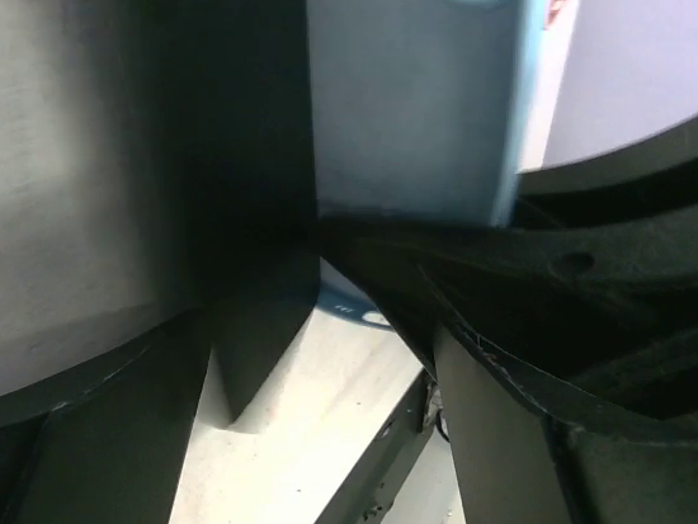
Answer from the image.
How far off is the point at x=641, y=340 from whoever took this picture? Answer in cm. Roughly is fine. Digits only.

11

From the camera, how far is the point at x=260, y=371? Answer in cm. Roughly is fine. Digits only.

19

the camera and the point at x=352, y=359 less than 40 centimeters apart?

yes

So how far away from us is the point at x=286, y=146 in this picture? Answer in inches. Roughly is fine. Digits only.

6

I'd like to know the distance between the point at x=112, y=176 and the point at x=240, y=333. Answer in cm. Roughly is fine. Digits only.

8

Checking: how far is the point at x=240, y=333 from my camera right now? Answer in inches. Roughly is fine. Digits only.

7

